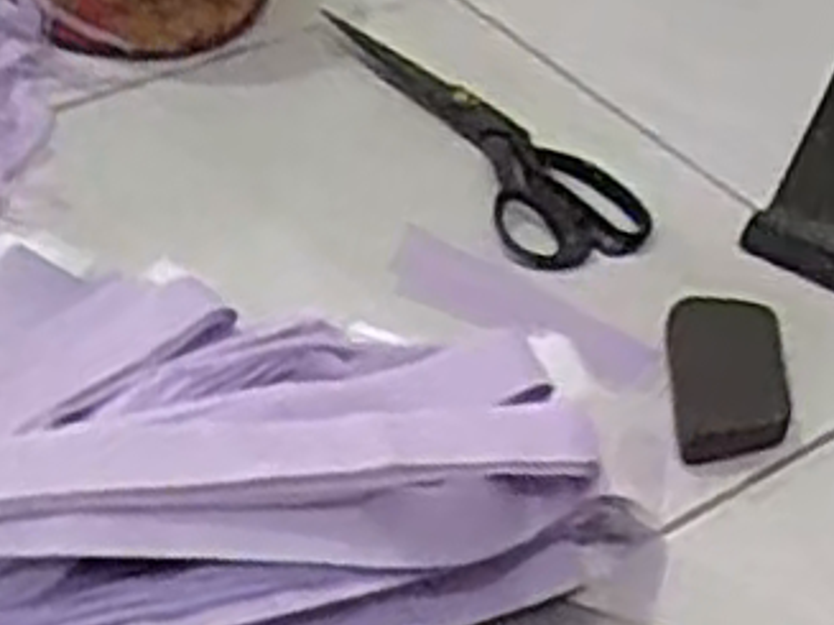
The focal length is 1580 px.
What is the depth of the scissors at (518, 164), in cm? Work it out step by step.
Edges: (330, 25), (649, 211)
Physical size across the line of sight ≈ 19.4 cm
Apparent size = √((649 − 330)² + (211 − 25)²) = 369 px
Distance = focal length × physical size / apparent size = 1580 × 19.4 / 369 = 83.1 cm
